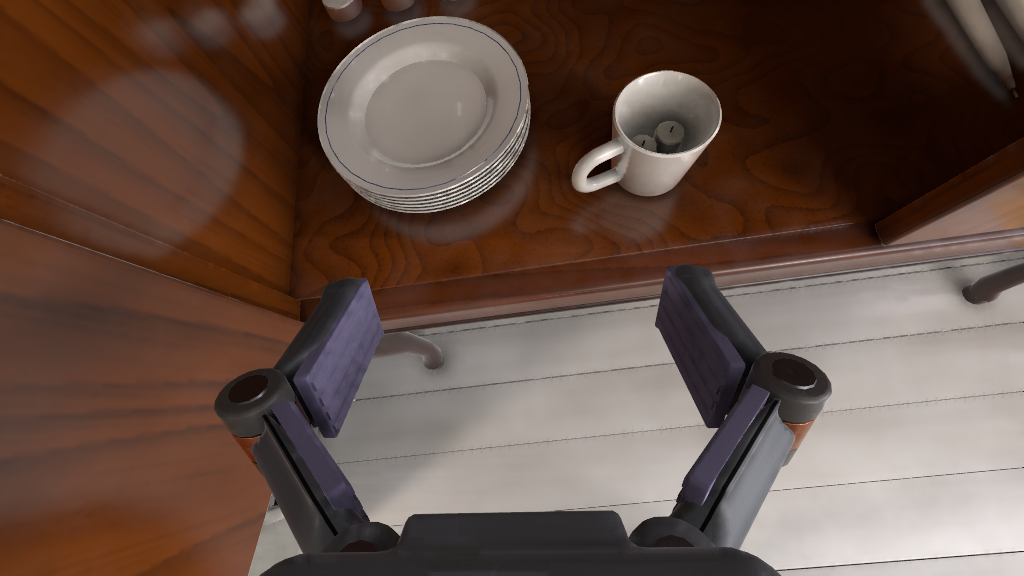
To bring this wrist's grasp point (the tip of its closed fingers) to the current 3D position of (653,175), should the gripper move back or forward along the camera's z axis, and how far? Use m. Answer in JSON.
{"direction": "forward", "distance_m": 0.153}

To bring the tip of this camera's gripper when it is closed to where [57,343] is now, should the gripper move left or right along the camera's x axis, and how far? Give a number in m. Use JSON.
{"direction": "left", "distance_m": 0.181}

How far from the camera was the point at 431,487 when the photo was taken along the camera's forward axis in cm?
67.6

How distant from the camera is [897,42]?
345 millimetres

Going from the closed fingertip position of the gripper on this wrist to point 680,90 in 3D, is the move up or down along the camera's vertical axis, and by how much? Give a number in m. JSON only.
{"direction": "up", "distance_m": 0.148}

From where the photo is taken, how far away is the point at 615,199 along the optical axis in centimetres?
33.1

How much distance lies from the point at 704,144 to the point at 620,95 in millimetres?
68

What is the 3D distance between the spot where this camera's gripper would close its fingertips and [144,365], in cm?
18.9

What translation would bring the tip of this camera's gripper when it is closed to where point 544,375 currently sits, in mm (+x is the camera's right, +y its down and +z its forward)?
(56, 152, 573)

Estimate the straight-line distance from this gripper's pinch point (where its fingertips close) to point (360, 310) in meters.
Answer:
0.050

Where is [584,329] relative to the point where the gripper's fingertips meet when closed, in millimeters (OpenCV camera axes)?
(130, 71, 588)

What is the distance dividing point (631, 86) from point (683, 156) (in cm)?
6.7

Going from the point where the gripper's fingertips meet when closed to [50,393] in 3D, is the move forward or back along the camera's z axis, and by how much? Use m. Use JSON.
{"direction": "forward", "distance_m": 0.021}

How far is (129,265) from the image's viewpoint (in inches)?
7.10

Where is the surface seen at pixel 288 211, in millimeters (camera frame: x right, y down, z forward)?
(-199, -68, 356)

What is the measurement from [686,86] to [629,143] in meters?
0.067

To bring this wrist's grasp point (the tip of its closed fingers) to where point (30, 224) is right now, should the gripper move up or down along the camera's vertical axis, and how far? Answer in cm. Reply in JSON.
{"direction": "up", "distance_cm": 3.0}

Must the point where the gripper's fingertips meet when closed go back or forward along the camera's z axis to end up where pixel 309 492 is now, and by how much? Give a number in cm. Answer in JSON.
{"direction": "back", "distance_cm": 6.4}

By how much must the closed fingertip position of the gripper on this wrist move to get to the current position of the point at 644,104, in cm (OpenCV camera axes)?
(10.0, -14.5, 17.0)

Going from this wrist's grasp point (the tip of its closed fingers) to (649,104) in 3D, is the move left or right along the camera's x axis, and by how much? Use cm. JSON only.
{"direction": "right", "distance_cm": 10.5}
